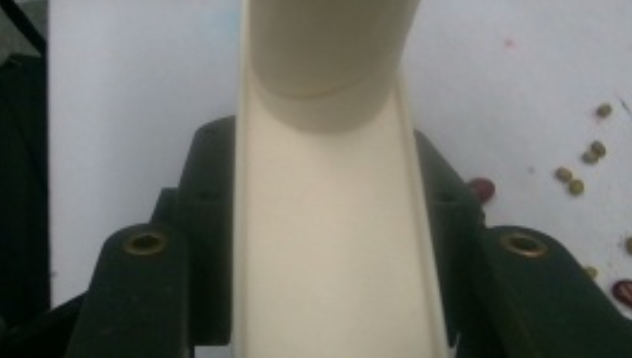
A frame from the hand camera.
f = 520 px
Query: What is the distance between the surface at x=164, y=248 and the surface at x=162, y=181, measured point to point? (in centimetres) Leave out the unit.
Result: 10.9
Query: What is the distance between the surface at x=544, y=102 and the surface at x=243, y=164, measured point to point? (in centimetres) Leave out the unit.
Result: 15.1
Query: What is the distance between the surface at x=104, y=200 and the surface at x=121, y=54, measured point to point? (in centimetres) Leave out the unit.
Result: 6.7
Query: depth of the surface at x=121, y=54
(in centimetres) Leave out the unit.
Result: 20.2
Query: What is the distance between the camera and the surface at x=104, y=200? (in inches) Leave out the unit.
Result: 6.7
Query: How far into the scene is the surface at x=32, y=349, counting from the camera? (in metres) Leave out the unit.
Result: 0.064
